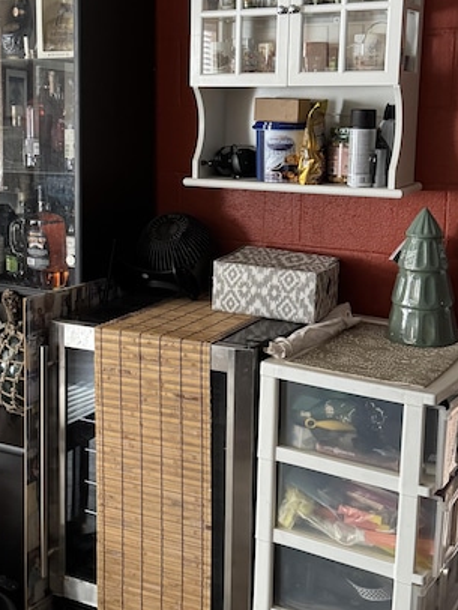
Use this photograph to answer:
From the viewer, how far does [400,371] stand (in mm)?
2059

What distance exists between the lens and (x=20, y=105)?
257 cm

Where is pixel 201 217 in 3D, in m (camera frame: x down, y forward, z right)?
(-0.26, 2.75, -0.08)

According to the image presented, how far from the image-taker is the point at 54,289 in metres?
2.51

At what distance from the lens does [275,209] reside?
2640 millimetres

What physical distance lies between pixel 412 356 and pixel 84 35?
1.18 m

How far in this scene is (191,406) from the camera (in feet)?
7.04

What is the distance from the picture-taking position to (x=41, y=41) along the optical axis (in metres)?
2.49

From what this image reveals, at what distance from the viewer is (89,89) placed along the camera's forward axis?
243 centimetres

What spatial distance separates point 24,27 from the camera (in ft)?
8.26

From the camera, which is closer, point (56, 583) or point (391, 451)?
point (391, 451)

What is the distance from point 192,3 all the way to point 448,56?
2.22 ft

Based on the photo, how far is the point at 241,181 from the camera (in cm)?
249

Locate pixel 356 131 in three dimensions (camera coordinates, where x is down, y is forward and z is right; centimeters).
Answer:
(-43, 229, 32)

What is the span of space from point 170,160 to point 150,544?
44.4 inches

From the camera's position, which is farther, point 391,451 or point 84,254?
point 84,254

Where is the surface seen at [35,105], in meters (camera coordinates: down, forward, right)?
(-0.57, 2.54, -0.55)

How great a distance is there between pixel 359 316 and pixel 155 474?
0.73 meters

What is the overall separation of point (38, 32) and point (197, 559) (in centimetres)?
147

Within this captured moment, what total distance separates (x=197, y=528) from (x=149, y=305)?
0.62 meters

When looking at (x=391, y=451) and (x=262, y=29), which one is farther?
(x=262, y=29)
